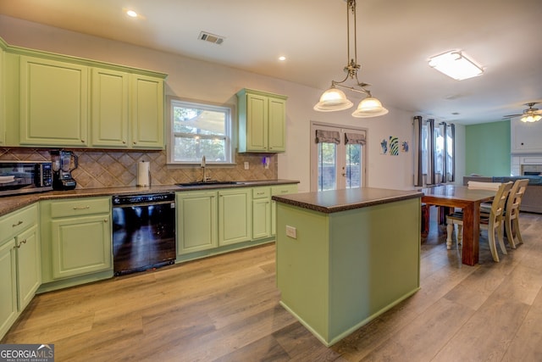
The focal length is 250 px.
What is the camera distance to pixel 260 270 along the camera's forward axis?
9.31 ft

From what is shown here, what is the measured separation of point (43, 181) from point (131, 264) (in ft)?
3.95

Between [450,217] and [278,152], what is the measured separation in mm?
2688

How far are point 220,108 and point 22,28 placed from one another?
90.6 inches

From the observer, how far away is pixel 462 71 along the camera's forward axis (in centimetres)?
367

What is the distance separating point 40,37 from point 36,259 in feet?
7.83

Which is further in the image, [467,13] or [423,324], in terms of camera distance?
[467,13]

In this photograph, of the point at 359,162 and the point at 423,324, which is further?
the point at 359,162

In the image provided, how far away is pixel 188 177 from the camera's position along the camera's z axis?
360cm

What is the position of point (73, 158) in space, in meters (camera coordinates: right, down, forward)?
(-2.29, -0.26, 2.85)

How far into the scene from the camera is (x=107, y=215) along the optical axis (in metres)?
2.55

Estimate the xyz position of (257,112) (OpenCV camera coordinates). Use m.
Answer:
(-0.22, -1.06, 3.81)

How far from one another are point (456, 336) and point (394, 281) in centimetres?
51

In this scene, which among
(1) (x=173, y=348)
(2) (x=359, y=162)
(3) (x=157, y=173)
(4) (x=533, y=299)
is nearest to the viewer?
(1) (x=173, y=348)

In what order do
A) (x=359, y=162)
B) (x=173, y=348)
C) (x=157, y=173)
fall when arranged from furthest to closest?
(x=359, y=162), (x=157, y=173), (x=173, y=348)

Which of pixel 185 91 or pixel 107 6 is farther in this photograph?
pixel 185 91

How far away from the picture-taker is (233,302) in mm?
2201

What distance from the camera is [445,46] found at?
3.16 meters

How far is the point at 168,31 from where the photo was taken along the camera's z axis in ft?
9.36

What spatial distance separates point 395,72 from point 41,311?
5.29 meters

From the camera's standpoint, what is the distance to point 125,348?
5.42 feet

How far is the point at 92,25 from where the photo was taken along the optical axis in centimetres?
272

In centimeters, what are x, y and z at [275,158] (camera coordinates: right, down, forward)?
(8, -41, 439)
